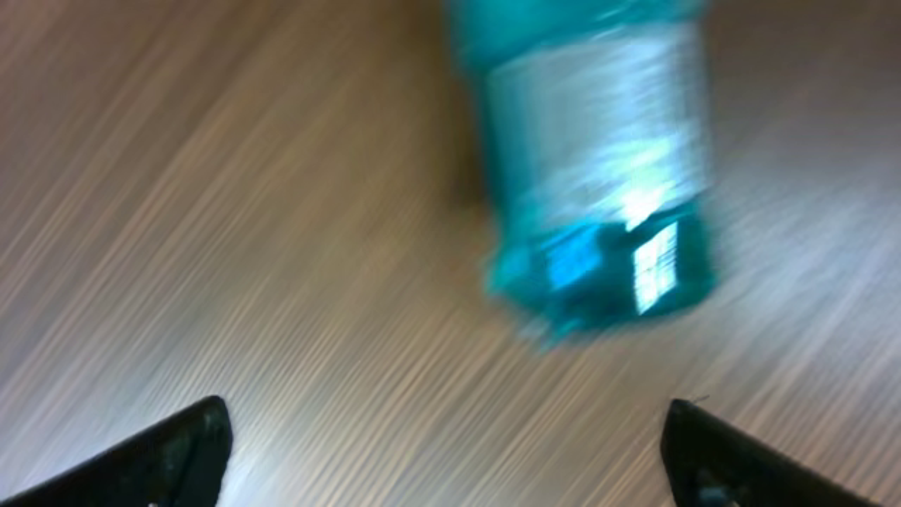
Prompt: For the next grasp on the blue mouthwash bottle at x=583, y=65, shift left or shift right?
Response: Right

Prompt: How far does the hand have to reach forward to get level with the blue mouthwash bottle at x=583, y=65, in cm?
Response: ~8.0 centimeters

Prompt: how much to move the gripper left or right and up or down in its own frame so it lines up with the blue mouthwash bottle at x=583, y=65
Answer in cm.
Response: Right by 4.2 centimeters, up by 6.5 centimeters

